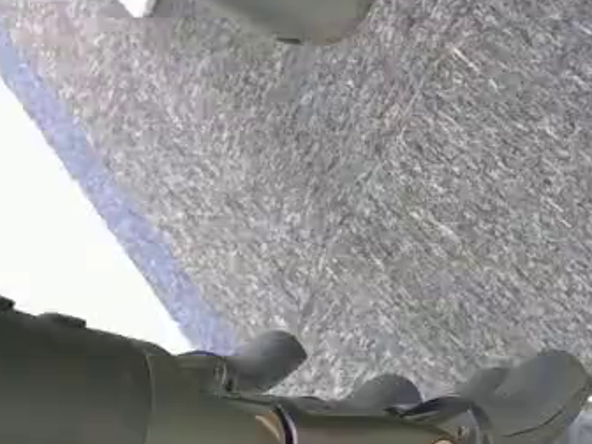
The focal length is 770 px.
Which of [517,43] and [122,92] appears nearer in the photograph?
[517,43]

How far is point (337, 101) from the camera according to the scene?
0.99m

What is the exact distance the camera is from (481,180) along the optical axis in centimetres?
85.4

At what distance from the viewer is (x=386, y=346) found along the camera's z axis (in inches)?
39.49

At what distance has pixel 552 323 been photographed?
820mm

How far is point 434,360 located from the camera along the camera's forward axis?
37.43 inches

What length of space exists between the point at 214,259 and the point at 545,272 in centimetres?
58.1

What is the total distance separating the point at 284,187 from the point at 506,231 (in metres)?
0.36

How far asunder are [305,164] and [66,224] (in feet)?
1.99

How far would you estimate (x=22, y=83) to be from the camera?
158.8 centimetres

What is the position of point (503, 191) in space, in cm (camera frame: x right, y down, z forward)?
(23.3, -3.5, 83.6)

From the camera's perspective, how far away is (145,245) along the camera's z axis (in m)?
1.37

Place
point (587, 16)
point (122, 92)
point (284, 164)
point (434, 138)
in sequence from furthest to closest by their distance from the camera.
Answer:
1. point (122, 92)
2. point (284, 164)
3. point (434, 138)
4. point (587, 16)

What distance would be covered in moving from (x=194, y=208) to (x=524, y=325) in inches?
23.71

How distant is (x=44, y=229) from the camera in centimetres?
144.8

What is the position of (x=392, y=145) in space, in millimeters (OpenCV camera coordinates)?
(121, -96, 940)

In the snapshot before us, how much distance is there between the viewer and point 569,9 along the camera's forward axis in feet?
2.43

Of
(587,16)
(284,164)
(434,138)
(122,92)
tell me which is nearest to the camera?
(587,16)

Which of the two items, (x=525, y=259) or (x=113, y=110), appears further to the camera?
(x=113, y=110)

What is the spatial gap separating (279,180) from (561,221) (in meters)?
0.44

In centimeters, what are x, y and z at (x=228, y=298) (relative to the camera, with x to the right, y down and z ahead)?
(-10.3, 11.9, 122.8)

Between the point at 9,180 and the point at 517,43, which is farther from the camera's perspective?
the point at 9,180

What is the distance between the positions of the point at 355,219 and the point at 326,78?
0.19 m
